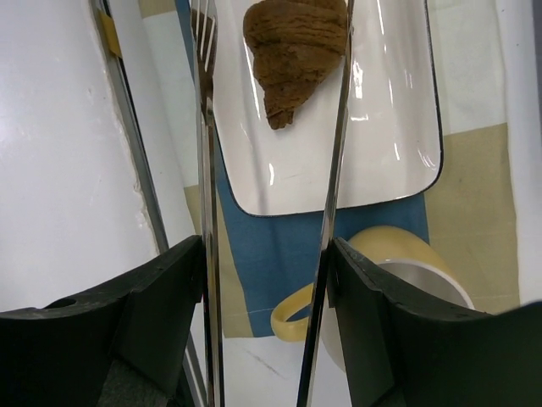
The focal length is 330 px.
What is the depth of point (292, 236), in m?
0.277
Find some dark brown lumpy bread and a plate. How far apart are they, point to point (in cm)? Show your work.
Dark brown lumpy bread: pixel (294, 37), depth ≈ 19.8 cm
Plate: pixel (277, 170), depth ≈ 25.1 cm
Offset across the image ≈ 7.5 cm
Depth offset = 25.1 − 19.8 = 5.3 cm
Total distance = √(offset across the image² + depth offset²) = √(7.5² + 5.3²) = 9.2 cm
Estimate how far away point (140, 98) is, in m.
0.288
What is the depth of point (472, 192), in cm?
23.7
